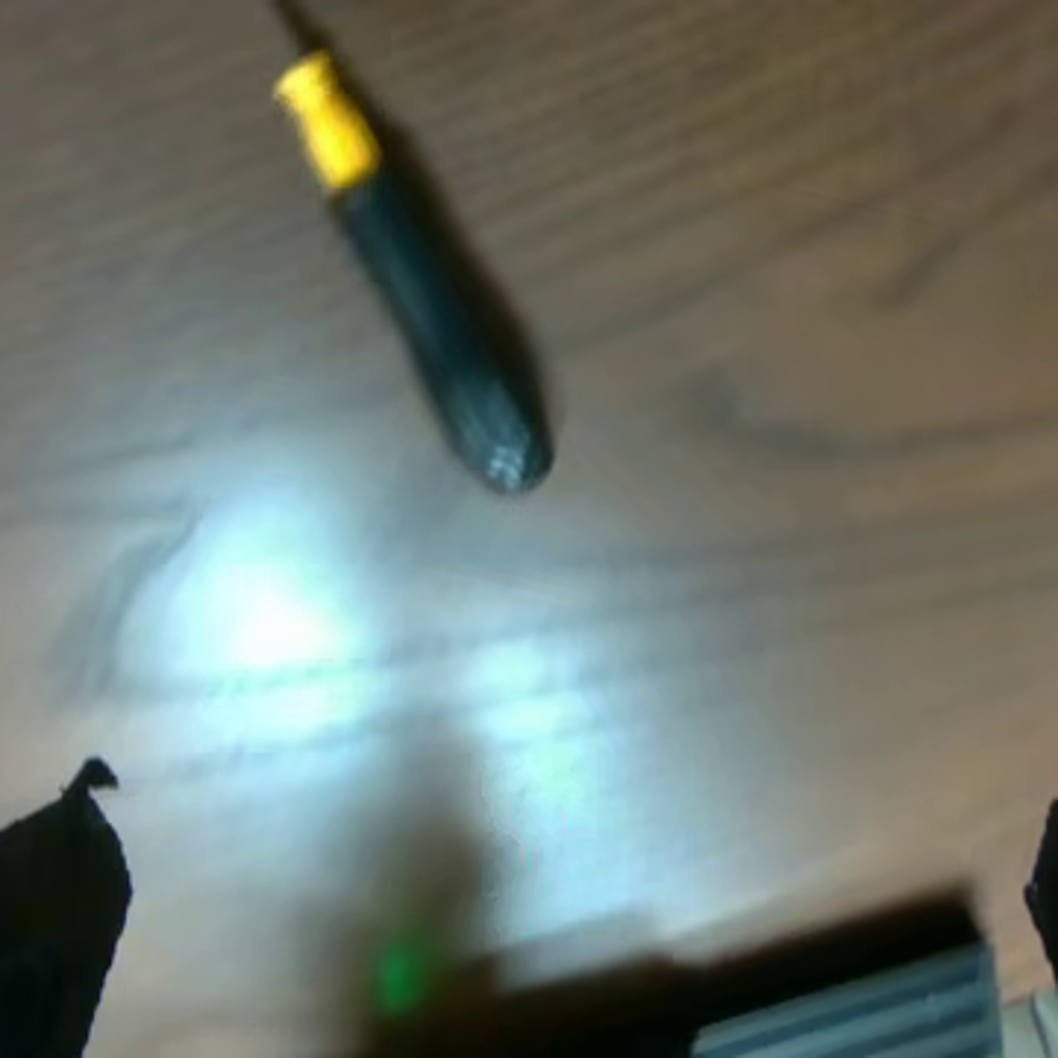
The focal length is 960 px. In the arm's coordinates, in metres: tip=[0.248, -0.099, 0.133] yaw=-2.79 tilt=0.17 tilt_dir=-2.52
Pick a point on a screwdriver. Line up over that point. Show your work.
Screwdriver: at (439, 295)
Spot straight below the gripper: (477, 467)
Offset right in the image ≈ -0.006 m
Offset up in the image ≈ 0.038 m
Image right, in the arm's axes = (cos(yaw), sin(yaw)) = (cos(-2.79), sin(-2.79)) = (-0.939, -0.344)
Image up, in the arm's axes = (-sin(yaw), cos(yaw)) = (0.344, -0.939)
Move = offset right * image right + offset up * image up = -0.006 * (-0.939, -0.344) + 0.038 * (0.344, -0.939) = (0.019, -0.034) m
Target = tip + move = (0.248, -0.099) + (0.019, -0.034) = (0.267, -0.133) m
Length of the move = sqrt(0.019^2 + (-0.034)^2) = 0.039 m
Already lined up (within 0.02 m)? 0.039 >= 0.02, so no
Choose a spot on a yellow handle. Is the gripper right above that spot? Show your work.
Yellow handle: at (333, 130)
Spot straight below the gripper: (477, 467)
Offset right in the image ≈ -0.026 m
Offset up in the image ≈ 0.069 m
Image right, in the arm's axes = (cos(yaw), sin(yaw)) = (cos(-2.79), sin(-2.79)) = (-0.939, -0.344)
Image up, in the arm's axes = (-sin(yaw), cos(yaw)) = (0.344, -0.939)
Move = offset right * image right + offset up * image up = -0.026 * (-0.939, -0.344) + 0.069 * (0.344, -0.939) = (0.048, -0.056) m
Target = tip + move = (0.248, -0.099) + (0.048, -0.056) = (0.296, -0.155) m
Length of the move = sqrt(0.048^2 + (-0.056)^2) = 0.074 m
Lined up (within 0.02 m)? 0.074 >= 0.02, so no
